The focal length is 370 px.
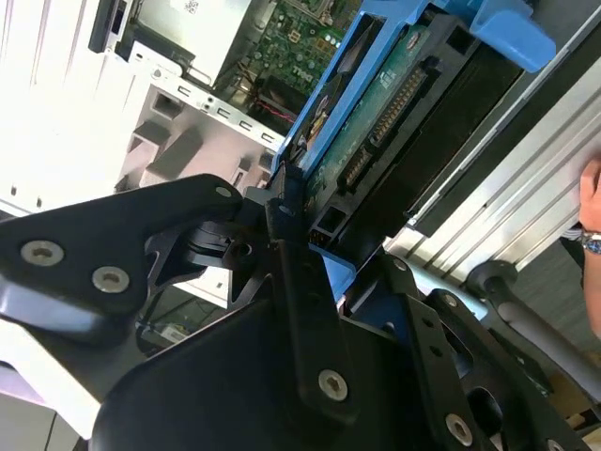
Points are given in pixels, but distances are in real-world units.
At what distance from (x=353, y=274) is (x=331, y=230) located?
0.056 feet

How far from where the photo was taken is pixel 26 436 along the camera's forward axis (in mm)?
1076

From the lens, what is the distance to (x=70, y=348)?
0.066 meters

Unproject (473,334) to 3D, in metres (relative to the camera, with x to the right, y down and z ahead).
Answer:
(0.052, 0.034, 0.111)

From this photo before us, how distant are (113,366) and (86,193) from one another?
23.68 inches

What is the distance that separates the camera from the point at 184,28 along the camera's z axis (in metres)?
0.309

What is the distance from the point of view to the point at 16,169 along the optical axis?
56.4 cm

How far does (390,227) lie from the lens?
12.3 centimetres

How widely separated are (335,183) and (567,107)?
20.34 inches

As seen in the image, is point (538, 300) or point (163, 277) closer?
point (163, 277)

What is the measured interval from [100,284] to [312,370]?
4.2 centimetres

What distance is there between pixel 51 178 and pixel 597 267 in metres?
0.883

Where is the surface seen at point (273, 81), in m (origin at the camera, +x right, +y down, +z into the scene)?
(-0.027, -0.152, 0.400)

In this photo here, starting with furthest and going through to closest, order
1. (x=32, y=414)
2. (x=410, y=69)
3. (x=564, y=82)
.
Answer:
(x=32, y=414) > (x=564, y=82) > (x=410, y=69)

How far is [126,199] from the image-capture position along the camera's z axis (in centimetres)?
9.1

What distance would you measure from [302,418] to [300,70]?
45.0 centimetres

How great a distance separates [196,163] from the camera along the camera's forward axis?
53.7 cm

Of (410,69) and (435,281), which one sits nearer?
(410,69)

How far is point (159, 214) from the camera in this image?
93mm

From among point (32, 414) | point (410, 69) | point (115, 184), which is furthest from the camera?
point (32, 414)

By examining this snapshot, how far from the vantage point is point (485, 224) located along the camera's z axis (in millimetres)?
581

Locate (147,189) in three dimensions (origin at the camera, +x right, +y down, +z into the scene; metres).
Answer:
(-0.040, -0.009, 0.098)

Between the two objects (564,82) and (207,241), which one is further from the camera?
(564,82)
